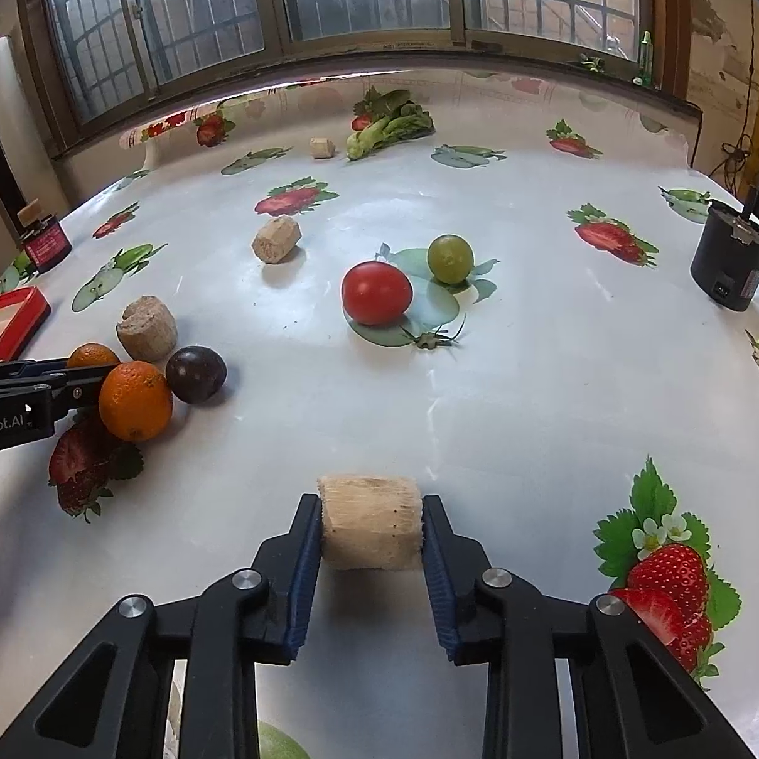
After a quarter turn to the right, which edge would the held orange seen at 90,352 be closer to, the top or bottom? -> top
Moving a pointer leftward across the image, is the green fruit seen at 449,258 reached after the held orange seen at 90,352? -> no
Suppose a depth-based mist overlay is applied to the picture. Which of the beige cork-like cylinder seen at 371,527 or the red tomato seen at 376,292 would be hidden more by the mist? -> the red tomato
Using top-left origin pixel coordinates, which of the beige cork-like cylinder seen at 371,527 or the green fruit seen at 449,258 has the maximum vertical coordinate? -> the beige cork-like cylinder
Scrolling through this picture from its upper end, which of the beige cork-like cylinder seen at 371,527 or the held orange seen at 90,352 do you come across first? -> the held orange
